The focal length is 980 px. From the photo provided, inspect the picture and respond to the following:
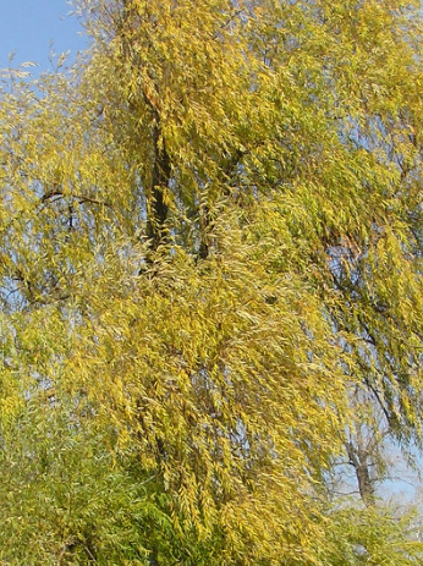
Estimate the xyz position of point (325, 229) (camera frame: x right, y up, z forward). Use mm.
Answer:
(1263, 590, 10967)

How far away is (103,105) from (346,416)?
4.57m

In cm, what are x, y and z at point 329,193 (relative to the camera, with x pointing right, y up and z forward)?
(129, 97, 1086)

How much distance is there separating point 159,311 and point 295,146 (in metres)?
3.01

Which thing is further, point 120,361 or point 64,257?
point 64,257

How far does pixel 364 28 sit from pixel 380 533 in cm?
596

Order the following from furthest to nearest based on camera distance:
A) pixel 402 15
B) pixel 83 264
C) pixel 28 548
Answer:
pixel 402 15 > pixel 83 264 > pixel 28 548

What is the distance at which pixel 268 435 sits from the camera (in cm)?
889

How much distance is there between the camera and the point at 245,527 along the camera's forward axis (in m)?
8.40

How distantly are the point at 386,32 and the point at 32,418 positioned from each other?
6.49 metres

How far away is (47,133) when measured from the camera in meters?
10.9

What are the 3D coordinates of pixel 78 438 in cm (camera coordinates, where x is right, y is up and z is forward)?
(-120, -140, 877)

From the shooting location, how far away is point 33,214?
34.7 ft

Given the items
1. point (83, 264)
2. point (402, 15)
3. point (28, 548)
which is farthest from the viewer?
point (402, 15)

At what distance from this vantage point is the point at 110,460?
8.78 metres

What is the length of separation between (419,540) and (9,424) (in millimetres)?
4314

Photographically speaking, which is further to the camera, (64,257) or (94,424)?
(64,257)

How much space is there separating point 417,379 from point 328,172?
8.15ft

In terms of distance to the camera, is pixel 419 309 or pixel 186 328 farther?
pixel 419 309

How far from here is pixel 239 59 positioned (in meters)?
10.7

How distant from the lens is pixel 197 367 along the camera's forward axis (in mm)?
8992

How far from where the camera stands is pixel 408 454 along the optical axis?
36.5 feet

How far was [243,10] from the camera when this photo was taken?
11393 millimetres
